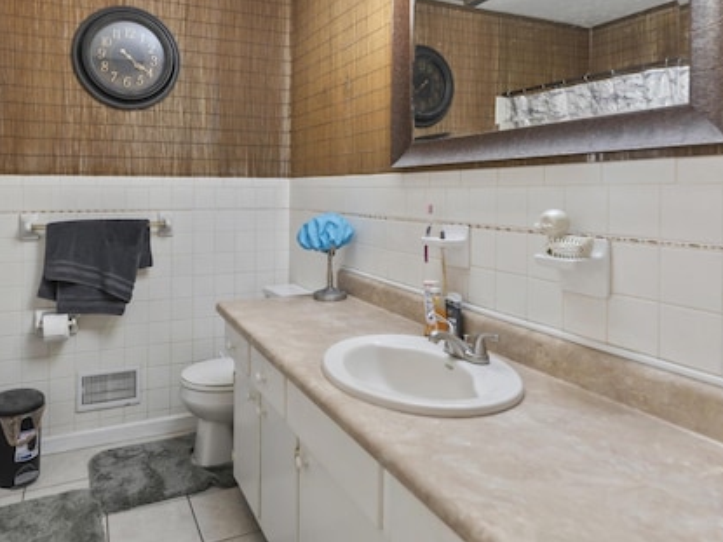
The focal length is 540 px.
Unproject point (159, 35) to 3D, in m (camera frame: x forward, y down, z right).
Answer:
(2.50, -1.16, -1.00)

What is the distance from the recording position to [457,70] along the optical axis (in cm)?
169

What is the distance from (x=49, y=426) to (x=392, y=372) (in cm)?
184

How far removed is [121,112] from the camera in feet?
8.08

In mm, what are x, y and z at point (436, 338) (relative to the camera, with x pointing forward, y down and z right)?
(1513, 184, 198)

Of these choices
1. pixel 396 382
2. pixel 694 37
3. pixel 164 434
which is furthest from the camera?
pixel 164 434

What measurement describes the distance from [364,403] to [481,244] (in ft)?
2.22

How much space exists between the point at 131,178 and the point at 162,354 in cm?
90

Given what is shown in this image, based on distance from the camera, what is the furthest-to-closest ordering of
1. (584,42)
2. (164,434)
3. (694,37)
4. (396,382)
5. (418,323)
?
(164,434)
(418,323)
(396,382)
(584,42)
(694,37)

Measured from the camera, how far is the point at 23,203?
2283 mm

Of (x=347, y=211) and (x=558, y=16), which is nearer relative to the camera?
(x=558, y=16)

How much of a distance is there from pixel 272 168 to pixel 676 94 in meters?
2.08

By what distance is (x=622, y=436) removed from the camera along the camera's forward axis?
1.06 metres

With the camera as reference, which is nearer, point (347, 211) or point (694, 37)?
point (694, 37)

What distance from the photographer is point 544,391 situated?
1.27 meters

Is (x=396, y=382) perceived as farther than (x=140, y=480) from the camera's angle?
No

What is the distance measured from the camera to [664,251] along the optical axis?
45.1 inches

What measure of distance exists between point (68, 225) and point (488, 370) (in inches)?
77.5

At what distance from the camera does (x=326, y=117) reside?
2.51 meters

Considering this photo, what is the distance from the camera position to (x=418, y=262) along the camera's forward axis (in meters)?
1.89

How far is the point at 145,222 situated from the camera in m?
2.49

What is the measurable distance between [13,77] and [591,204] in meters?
2.40

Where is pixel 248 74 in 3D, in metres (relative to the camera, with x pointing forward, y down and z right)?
(2.75, -1.05, -0.61)
